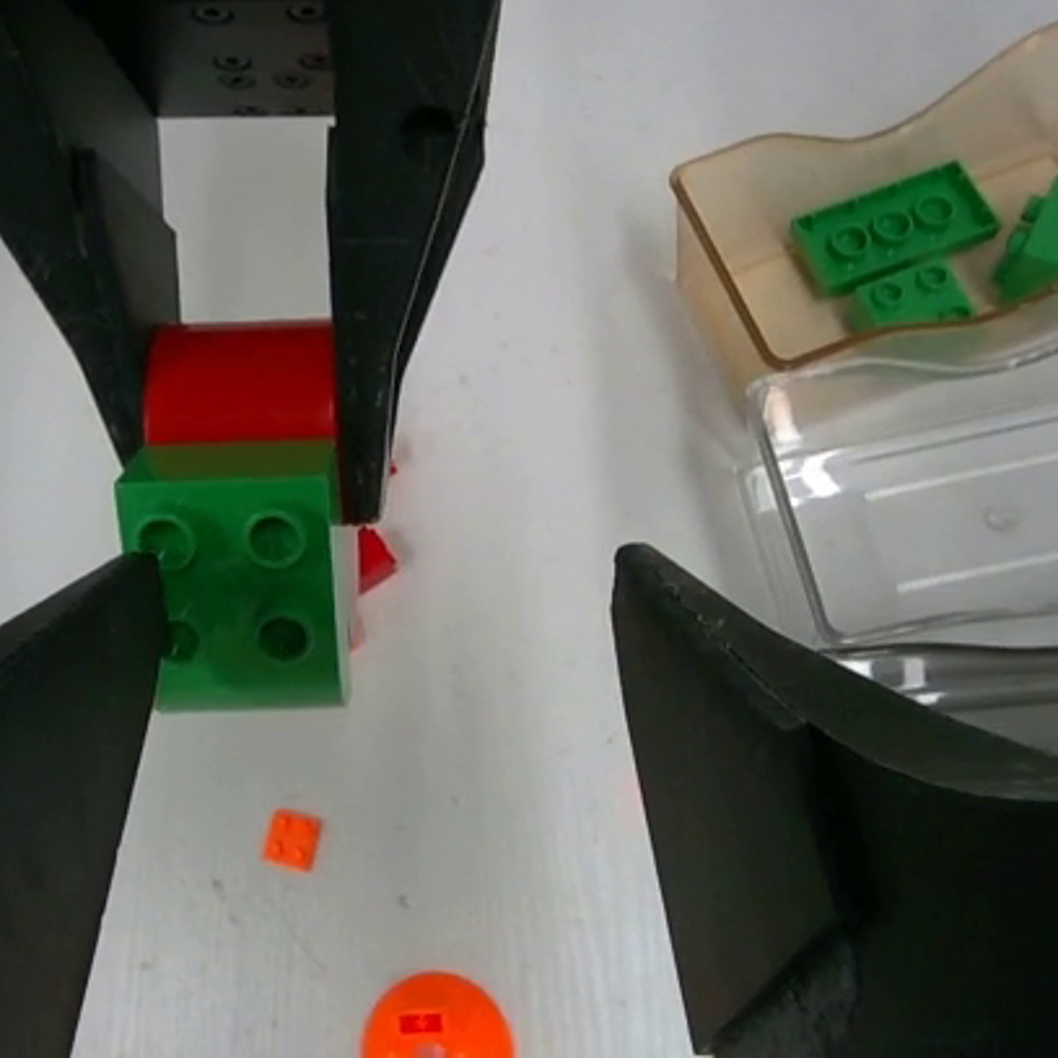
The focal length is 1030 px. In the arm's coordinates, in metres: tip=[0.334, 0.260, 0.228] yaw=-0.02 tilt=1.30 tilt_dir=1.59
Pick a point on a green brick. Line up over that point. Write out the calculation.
Green brick: pixel (237, 519)
Spot straight below the gripper: (507, 756)
Error right in the image ≈ -0.021 m
Error up in the image ≈ 0.009 m
Image right, in the arm's axes = (cos(yaw), sin(yaw)) = (cos(-0.02), sin(-0.02)) = (1.000, -0.020)
Image up, in the arm's axes = (-sin(yaw), cos(yaw)) = (0.020, 1.000)
Move = error right · image right + error up · image up = -0.021 · (1.000, -0.020) + 0.009 · (0.020, 1.000) = (-0.021, 0.009) m
Goal = tip + move = (0.334, 0.260) + (-0.021, 0.009) = (0.313, 0.269) m
Length of the move = √((-0.021)² + 0.009²) = 0.023 m
Lined up to begin with (within 0.02 m)? 0.023 ≥ 0.02, so no
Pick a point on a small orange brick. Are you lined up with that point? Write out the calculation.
Small orange brick: pixel (294, 836)
Spot straight below the gripper: (507, 756)
Error right in the image ≈ -0.072 m
Error up in the image ≈ -0.023 m
Image right, in the arm's axes = (cos(yaw), sin(yaw)) = (cos(-0.02), sin(-0.02)) = (1.000, -0.020)
Image up, in the arm's axes = (-sin(yaw), cos(yaw)) = (0.020, 1.000)
Move = error right · image right + error up · image up = -0.072 · (1.000, -0.020) + (-0.023) · (0.020, 1.000) = (-0.072, -0.022) m
Goal = tip + move = (0.334, 0.260) + (-0.072, -0.022) = (0.262, 0.238) m
Length of the move = √((-0.072)² + (-0.022)²) = 0.075 m
Lined up (within 0.02 m)? 0.075 ≥ 0.02, so no
